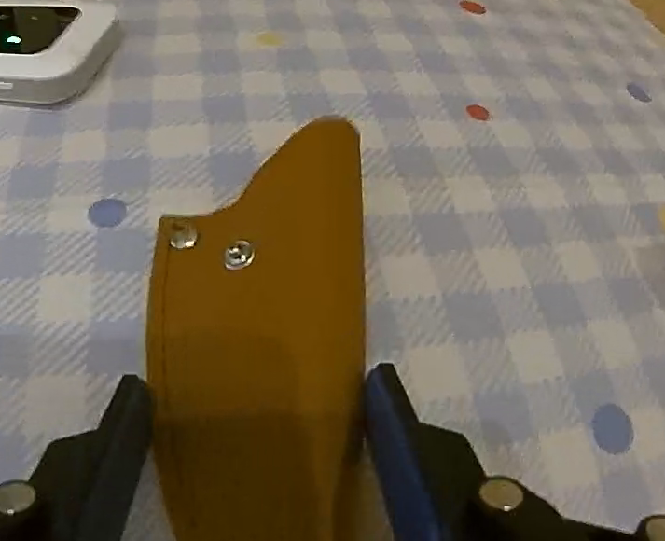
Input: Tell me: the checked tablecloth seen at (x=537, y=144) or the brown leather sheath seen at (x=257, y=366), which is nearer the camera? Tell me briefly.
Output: It looks like the brown leather sheath is nearer.
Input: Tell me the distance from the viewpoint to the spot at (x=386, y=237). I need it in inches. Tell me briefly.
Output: Close to 6.7 inches.
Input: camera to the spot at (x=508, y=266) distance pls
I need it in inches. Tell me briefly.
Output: I'd say 6.7 inches.
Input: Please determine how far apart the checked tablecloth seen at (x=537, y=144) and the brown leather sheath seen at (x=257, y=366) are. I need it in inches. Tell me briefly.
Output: Somewhere around 5.8 inches.
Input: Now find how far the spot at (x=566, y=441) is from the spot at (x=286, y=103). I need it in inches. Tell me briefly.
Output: That's roughly 5.7 inches.
